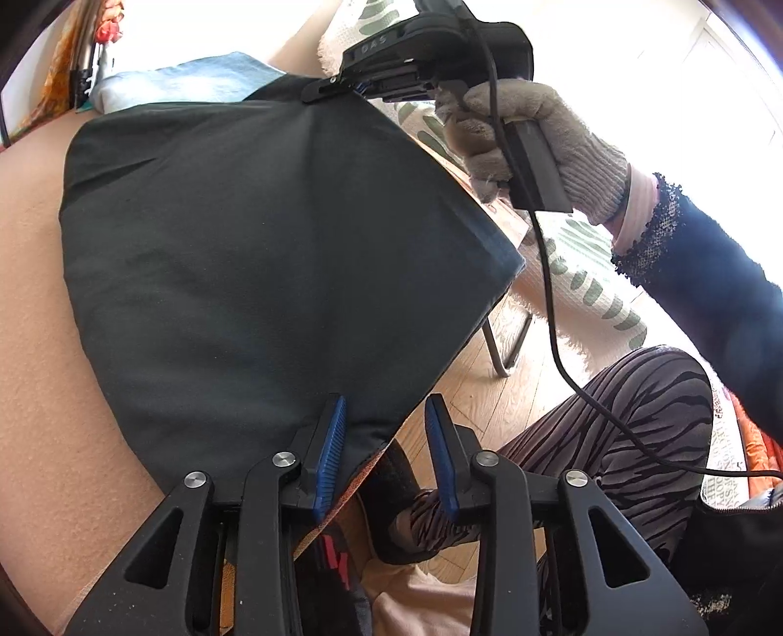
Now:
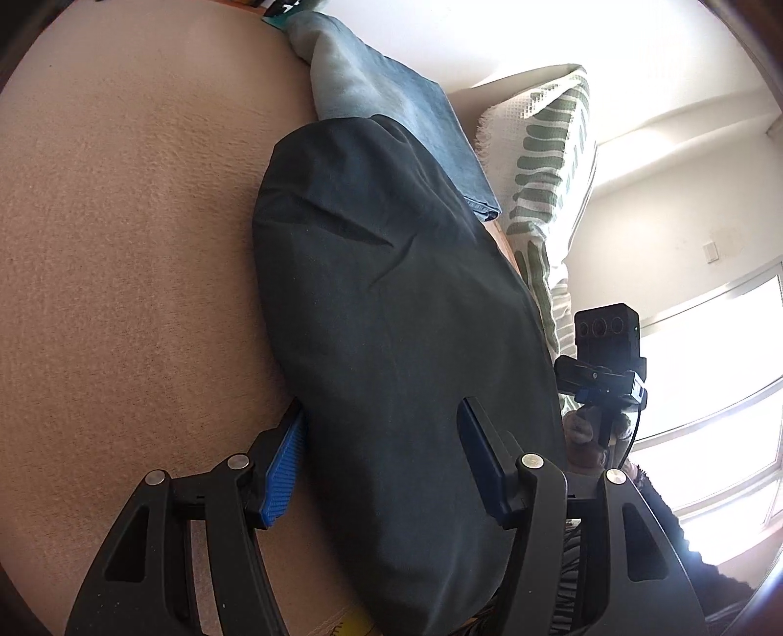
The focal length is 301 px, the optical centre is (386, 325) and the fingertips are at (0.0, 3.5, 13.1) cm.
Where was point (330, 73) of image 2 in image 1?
[112, 109]
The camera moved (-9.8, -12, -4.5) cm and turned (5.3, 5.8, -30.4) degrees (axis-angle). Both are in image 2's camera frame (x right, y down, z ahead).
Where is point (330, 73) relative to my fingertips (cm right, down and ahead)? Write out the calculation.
In image 1: (112, 109)
Lens distortion: too large to triangulate
Depth: about 18.5 cm
Right of the camera: about -4.7 cm
Down from the camera: about -21.3 cm
From the fingertips = (right, down, depth) - fingertips = (-4.7, -21.3, 18.5) - (0.0, 3.5, 13.1) = (-4.7, -24.8, 5.4) cm
Between the fingers? no
